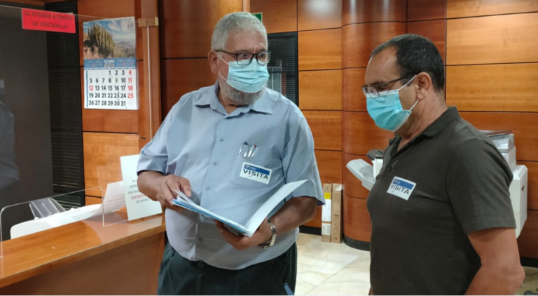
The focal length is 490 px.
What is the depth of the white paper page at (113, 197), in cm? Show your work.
Edge pixels: (114, 182), (114, 211)
Physical size ~ 16.4 cm
Size in pixels = 211 - 182 = 29 px
Depth = focal length * physical size / size in pixels = 490 * 16.4 / 29 = 277.1 cm
